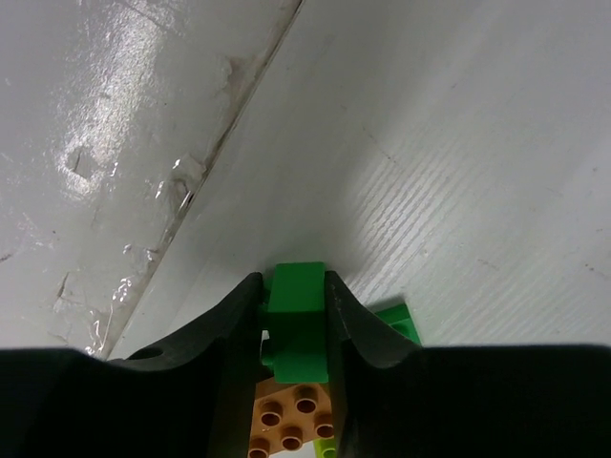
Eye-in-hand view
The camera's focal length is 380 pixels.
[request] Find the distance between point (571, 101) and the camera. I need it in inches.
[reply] 4.7
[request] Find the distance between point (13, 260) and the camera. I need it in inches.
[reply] 5.7
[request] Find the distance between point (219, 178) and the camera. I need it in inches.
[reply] 5.2
